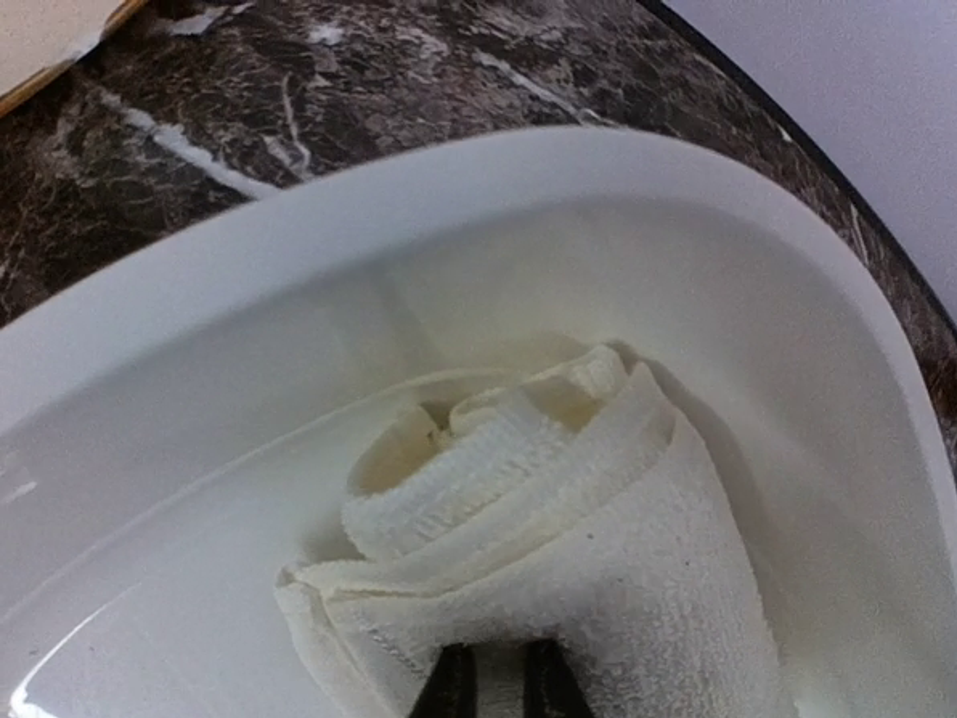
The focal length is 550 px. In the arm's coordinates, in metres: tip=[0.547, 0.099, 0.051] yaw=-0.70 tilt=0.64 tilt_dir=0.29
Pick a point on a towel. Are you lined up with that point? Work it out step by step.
Towel: at (562, 513)
Where the gripper would land, going straight down: (501, 665)
Offset right in the picture ≈ 0.005 m
Offset up in the picture ≈ 0.032 m
Picture right, in the arm's axes = (cos(yaw), sin(yaw)) = (cos(-0.70), sin(-0.70)) = (0.765, -0.644)
Picture up, in the arm's axes = (-sin(yaw), cos(yaw)) = (0.644, 0.765)
Move = offset right × picture right + offset up × picture up = 0.005 × (0.765, -0.644) + 0.032 × (0.644, 0.765) = (0.024, 0.021) m
Goal = tip + move = (0.547, 0.099) + (0.024, 0.021) = (0.571, 0.120) m
Distance to move = √(0.024² + 0.021²) = 0.032 m
Lined up (within 0.02 m)? 0.032 ≥ 0.02, so no
